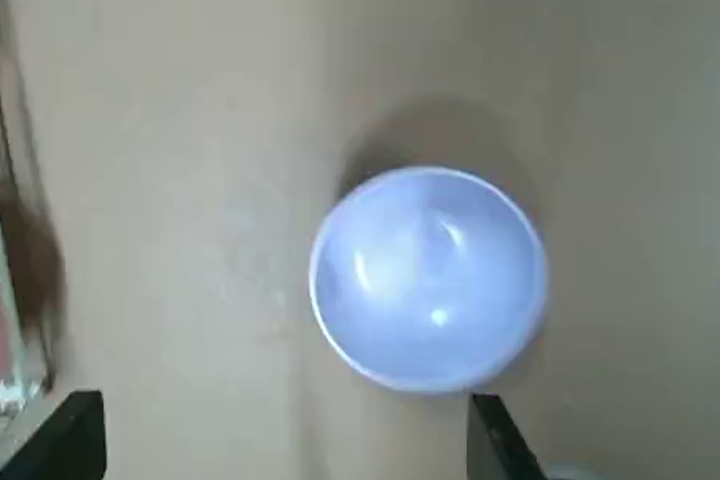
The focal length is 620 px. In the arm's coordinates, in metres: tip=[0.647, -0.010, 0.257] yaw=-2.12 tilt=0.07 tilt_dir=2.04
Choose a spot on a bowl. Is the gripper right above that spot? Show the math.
Bowl: at (427, 265)
Where the gripper would land: (328, 220)
Error right in the picture ~ 0.063 m
Error up in the picture ~ -0.035 m
Picture right, in the arm's axes = (cos(yaw), sin(yaw)) = (cos(-2.12), sin(-2.12)) = (-0.522, -0.853)
Picture up, in the arm's axes = (-sin(yaw), cos(yaw)) = (0.853, -0.522)
Move = error right * picture right + error up * picture up = 0.063 * (-0.522, -0.853) + (-0.035) * (0.853, -0.522) = (-0.063, -0.035) m
Target = tip + move = (0.647, -0.010) + (-0.063, -0.035) = (0.584, -0.045) m
Length of the move = sqrt((-0.063)**2 + (-0.035)**2) = 0.072 m
Lined up (within 0.02 m)? 0.072 >= 0.02, so no
